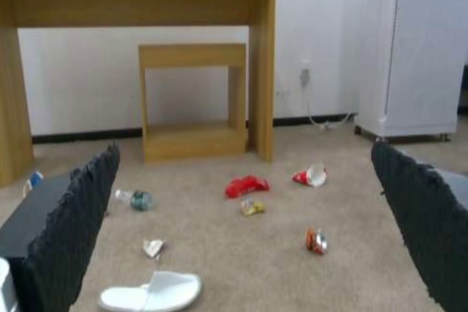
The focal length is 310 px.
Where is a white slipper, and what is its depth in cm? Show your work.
Pixel: (171, 292)
Endpoints: (101, 293), (199, 293)
Span in the image = 199 - 101 = 98 px
True span ≈ 26.1 cm
Distance = focal length × true span / span in the image = 310 × 26.1 / 98 = 82.6 cm
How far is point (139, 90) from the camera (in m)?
2.108
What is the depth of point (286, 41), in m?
2.256
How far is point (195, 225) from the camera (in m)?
1.149
